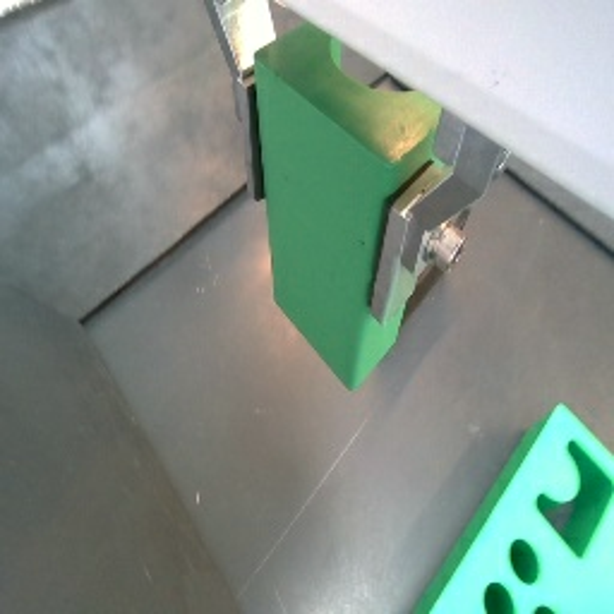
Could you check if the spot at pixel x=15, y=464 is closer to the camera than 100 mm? No.
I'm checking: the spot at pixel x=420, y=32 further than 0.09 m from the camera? No.
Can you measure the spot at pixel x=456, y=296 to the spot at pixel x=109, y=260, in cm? I get 37.2 cm.
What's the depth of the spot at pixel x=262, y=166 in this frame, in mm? I'd say 159 mm.
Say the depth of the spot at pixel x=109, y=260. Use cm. The depth is 38.4 cm.
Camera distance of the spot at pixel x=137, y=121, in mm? 392 mm, roughly.
